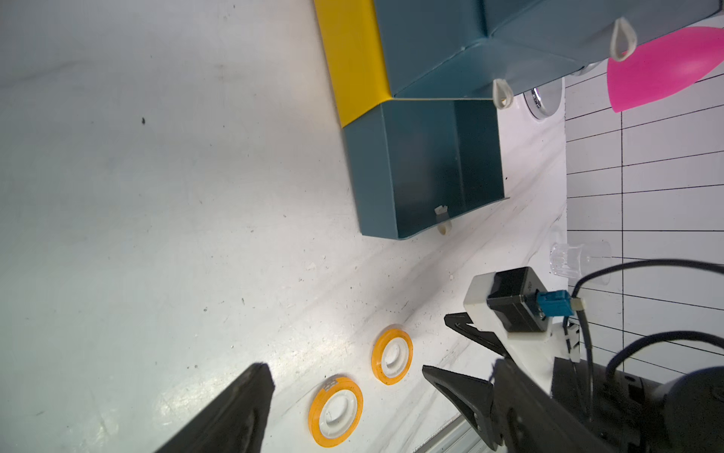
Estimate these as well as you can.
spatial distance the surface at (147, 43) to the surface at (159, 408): 0.223 m
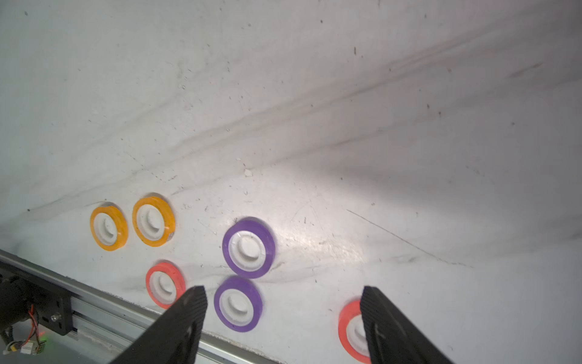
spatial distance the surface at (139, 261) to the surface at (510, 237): 0.362 m
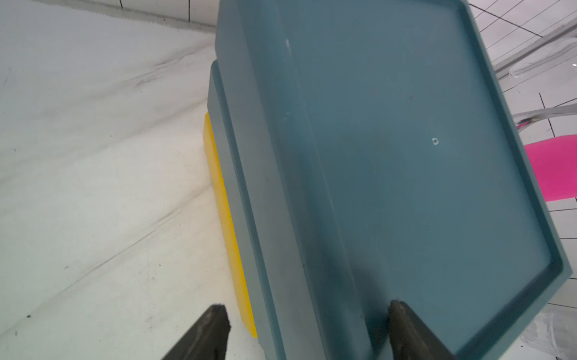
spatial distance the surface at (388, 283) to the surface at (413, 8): 0.161 m
